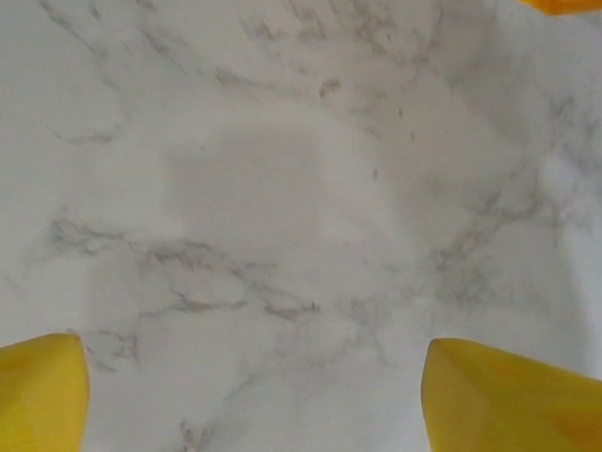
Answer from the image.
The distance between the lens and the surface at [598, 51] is 43.4 cm.
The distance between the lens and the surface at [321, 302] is 26.9 cm.
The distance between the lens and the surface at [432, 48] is 32.6 cm.
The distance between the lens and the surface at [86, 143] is 20.8 cm.
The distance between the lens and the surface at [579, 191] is 40.4 cm.
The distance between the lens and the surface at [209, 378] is 23.3 cm.
